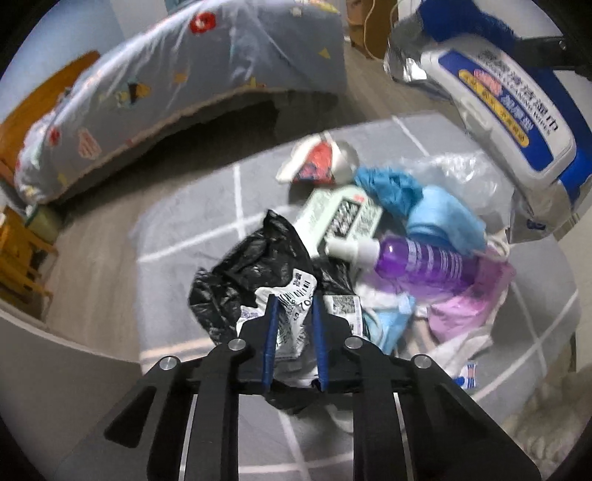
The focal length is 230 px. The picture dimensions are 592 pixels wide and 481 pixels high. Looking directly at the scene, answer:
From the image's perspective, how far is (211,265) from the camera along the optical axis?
22.3 cm

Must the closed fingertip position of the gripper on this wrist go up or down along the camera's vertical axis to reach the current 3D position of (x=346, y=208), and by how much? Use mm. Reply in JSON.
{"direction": "up", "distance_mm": 68}

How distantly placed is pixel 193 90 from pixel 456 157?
646mm

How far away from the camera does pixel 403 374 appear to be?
64 millimetres

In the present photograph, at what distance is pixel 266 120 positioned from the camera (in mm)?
769

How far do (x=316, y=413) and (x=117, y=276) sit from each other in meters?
0.70

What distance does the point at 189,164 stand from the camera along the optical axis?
28.44 inches

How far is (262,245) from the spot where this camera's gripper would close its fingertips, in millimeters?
50

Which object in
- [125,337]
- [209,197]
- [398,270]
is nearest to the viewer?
[398,270]

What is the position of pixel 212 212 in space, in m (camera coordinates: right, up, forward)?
(-0.101, 0.038, 0.259)

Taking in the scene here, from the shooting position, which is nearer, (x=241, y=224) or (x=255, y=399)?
(x=255, y=399)

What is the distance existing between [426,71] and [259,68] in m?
0.51

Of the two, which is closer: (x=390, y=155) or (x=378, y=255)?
(x=378, y=255)

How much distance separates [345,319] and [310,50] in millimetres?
594

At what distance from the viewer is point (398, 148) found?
25.9 centimetres

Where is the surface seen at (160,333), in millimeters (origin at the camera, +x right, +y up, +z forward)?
(-141, -92, 192)

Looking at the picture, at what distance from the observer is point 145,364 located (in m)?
0.17

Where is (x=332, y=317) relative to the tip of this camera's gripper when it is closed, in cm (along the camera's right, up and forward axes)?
(1.6, 0.3, -3.5)

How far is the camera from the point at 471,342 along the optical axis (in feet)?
0.41

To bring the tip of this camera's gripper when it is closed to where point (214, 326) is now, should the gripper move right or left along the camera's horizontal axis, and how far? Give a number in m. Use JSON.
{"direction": "left", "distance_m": 0.057}

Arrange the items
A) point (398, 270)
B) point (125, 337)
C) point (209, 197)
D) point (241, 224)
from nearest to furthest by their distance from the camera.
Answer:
point (398, 270), point (241, 224), point (209, 197), point (125, 337)

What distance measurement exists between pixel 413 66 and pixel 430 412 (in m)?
0.15

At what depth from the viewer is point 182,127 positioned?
0.61 meters

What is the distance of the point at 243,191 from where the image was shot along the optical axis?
266 millimetres

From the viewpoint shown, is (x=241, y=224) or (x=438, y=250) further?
(x=241, y=224)

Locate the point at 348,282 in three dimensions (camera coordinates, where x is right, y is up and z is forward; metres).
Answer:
(0.036, -0.026, 0.153)

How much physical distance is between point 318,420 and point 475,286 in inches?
6.64
